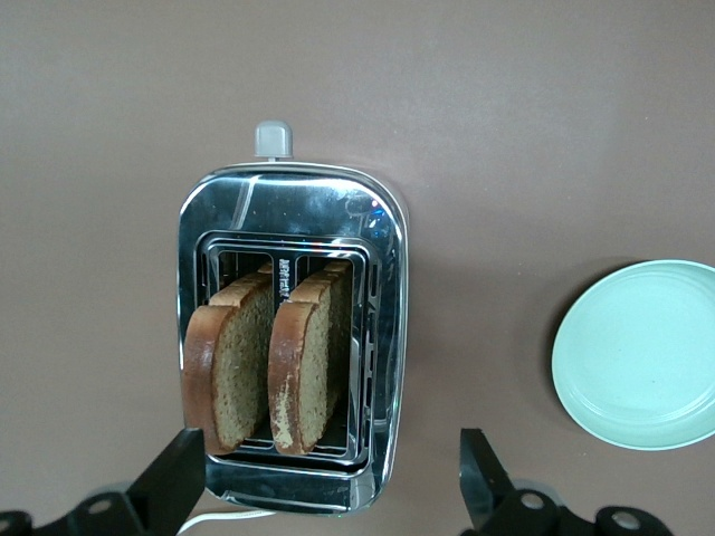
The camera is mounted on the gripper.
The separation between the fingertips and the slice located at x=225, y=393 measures 11.9 cm.
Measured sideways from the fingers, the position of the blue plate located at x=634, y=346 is 28.7 cm right.
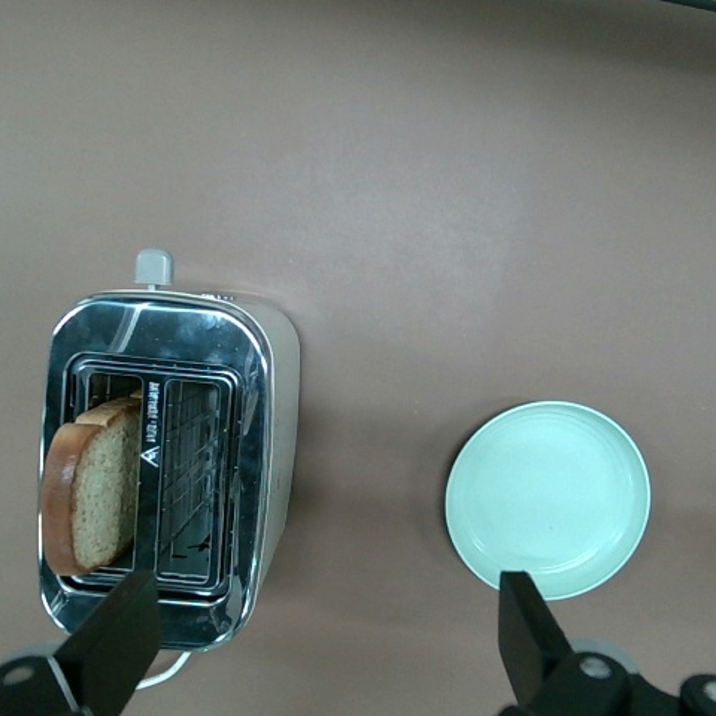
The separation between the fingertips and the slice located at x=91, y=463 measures 25.1 cm.
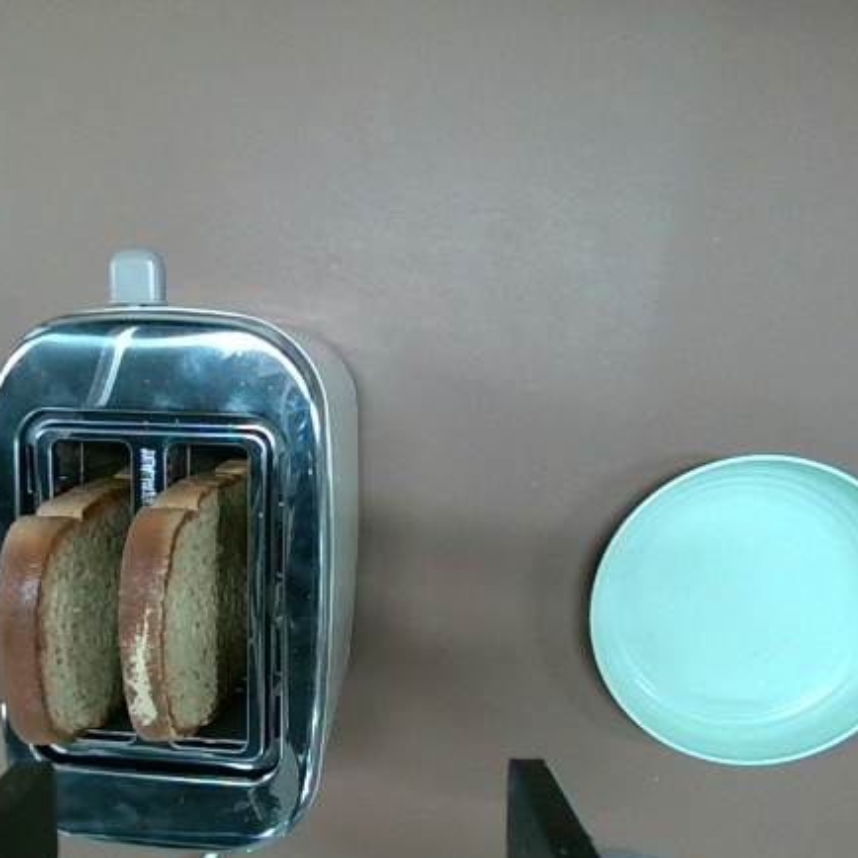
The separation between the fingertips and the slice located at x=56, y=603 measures 17.5 cm.
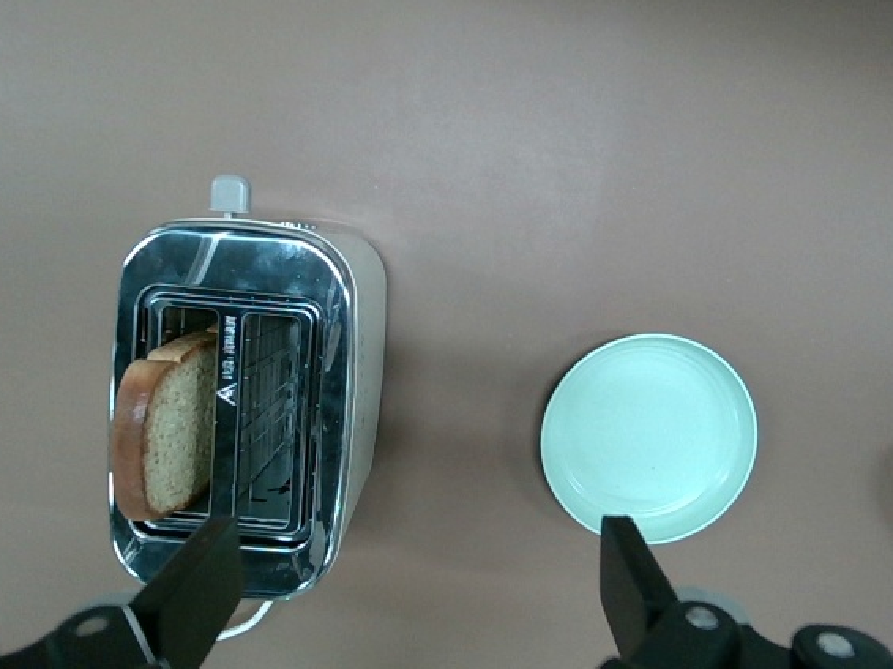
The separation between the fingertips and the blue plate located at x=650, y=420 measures 44.9 cm.
